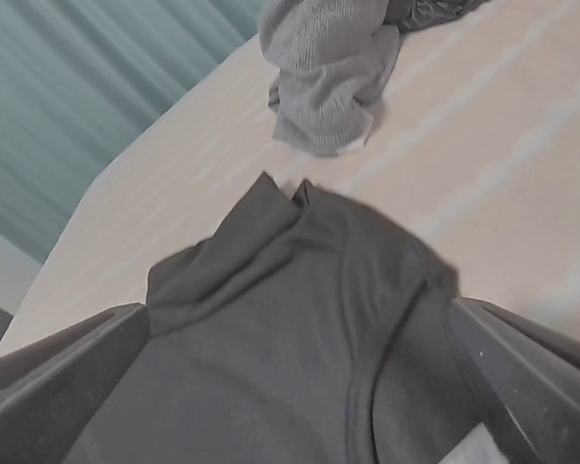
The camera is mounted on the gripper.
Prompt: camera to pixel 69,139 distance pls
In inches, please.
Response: It's 61.4 inches away.

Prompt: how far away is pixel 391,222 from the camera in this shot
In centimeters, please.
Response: The depth is 19.3 centimeters.

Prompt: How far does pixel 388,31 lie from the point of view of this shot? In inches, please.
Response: About 12.3 inches.

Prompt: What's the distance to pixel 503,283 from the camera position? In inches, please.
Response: About 5.6 inches.

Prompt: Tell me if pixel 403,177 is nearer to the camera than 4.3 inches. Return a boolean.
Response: false

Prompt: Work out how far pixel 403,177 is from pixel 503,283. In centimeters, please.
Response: About 10.1 centimeters apart.

